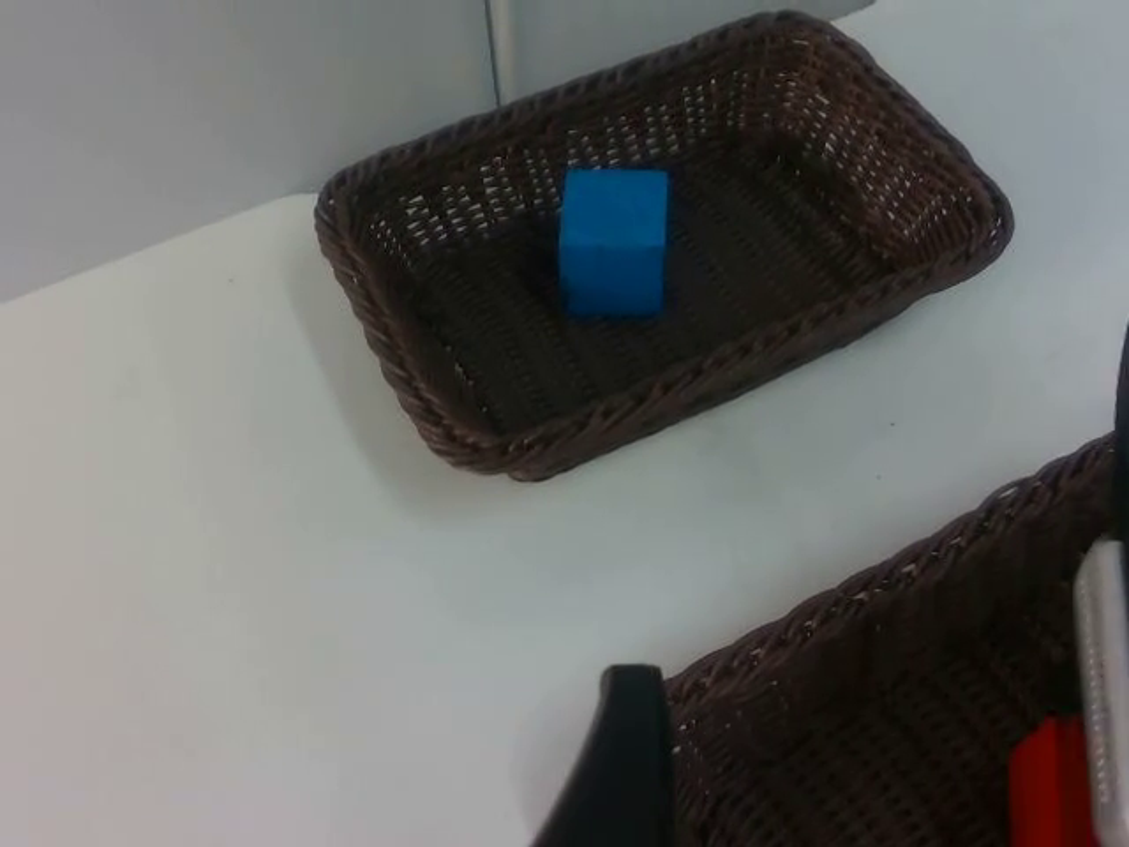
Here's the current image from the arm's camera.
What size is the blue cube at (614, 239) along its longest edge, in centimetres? 6.9 centimetres
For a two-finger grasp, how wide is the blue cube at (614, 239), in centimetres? 4.9 centimetres
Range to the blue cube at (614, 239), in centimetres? 49.4 centimetres
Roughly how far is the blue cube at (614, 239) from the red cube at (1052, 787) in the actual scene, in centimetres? 28.3 centimetres
